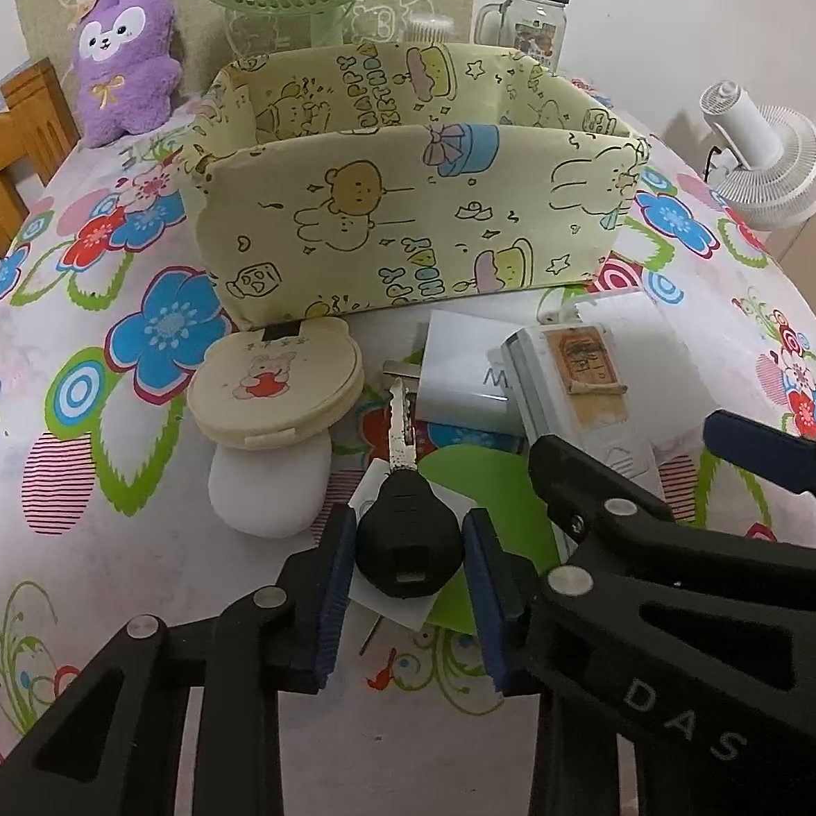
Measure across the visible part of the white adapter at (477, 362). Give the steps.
Physical size ~ 4.8 cm
Edges: (467, 428), (485, 318)
Apparent size = sqrt((485 - 467)**2 + (428 - 318)**2) = 111 px
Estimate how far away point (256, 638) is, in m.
0.07
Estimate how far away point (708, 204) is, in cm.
30.2
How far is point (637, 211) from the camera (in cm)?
27.4
